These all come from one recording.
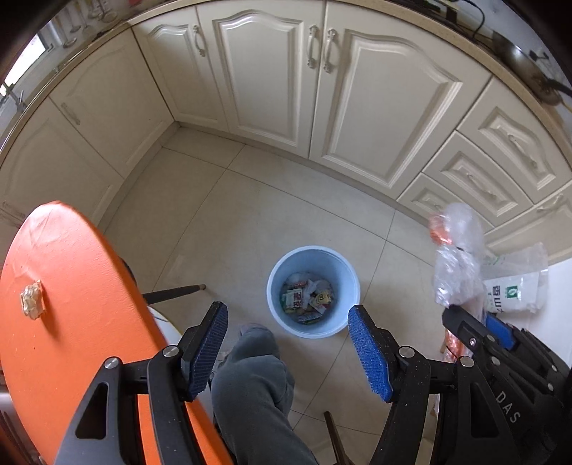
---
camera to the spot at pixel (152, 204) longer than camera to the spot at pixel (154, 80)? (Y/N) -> Y
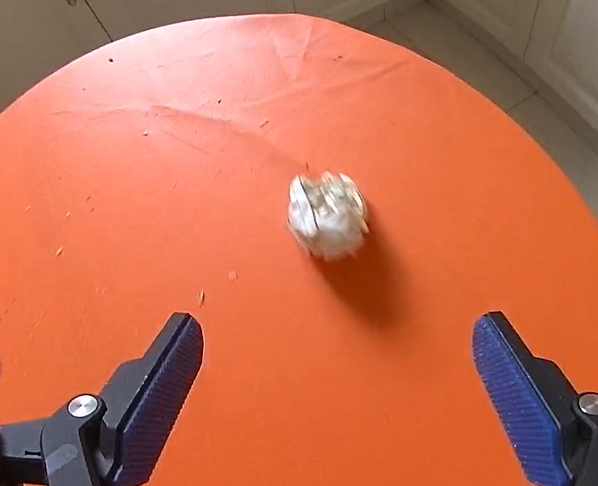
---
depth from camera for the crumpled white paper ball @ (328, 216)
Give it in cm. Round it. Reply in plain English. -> The depth of the crumpled white paper ball @ (328, 216) is 17 centimeters.
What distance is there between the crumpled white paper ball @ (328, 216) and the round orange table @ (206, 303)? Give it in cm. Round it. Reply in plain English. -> The actual distance between the crumpled white paper ball @ (328, 216) and the round orange table @ (206, 303) is close to 8 centimeters.
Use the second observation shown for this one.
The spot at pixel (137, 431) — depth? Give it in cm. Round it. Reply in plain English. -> The spot at pixel (137, 431) sits 8 centimeters from the camera.
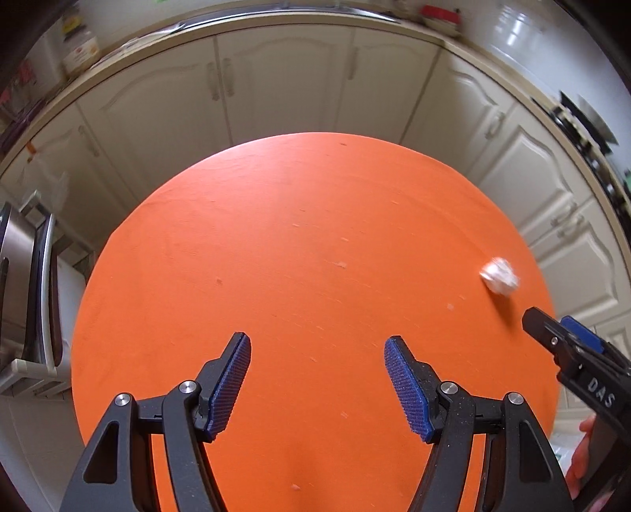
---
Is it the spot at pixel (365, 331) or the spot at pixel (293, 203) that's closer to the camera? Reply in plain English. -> Of the spot at pixel (293, 203) and the spot at pixel (365, 331), the one nearer the lens is the spot at pixel (365, 331).
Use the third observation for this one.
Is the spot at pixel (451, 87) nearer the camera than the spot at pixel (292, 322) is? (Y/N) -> N
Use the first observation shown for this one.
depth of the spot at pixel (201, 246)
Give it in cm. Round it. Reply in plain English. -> From the lens, the spot at pixel (201, 246) is about 90 centimeters away.
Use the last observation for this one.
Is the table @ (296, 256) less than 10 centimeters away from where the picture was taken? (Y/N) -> N
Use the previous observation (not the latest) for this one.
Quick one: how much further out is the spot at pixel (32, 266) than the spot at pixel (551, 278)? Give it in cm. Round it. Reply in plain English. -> Measured from the camera, the spot at pixel (32, 266) sits behind the spot at pixel (551, 278) by 7 centimeters.
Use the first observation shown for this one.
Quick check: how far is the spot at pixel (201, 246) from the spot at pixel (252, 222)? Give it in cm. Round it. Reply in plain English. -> The spot at pixel (201, 246) and the spot at pixel (252, 222) are 24 centimeters apart.
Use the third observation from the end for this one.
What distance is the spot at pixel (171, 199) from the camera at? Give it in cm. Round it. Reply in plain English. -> The image puts the spot at pixel (171, 199) at a depth of 95 centimeters.
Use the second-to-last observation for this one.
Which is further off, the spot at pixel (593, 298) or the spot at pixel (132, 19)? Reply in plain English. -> Comparing the spot at pixel (132, 19) and the spot at pixel (593, 298), the more distant object is the spot at pixel (132, 19).
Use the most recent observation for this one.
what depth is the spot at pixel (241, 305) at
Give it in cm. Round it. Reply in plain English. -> Along the camera's viewing axis, the spot at pixel (241, 305) is 23 centimeters out.
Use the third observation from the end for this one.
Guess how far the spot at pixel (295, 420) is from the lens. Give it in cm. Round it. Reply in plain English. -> Along the camera's viewing axis, the spot at pixel (295, 420) is 64 centimeters out.
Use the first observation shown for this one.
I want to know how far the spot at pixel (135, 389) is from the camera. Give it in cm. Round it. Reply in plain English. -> The camera is separated from the spot at pixel (135, 389) by 6 centimeters.
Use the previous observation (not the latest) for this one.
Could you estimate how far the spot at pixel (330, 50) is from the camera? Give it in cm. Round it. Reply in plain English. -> Seen from the camera, the spot at pixel (330, 50) lies at a depth of 24 centimeters.
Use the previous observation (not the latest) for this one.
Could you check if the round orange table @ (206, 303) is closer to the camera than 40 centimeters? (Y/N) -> Y
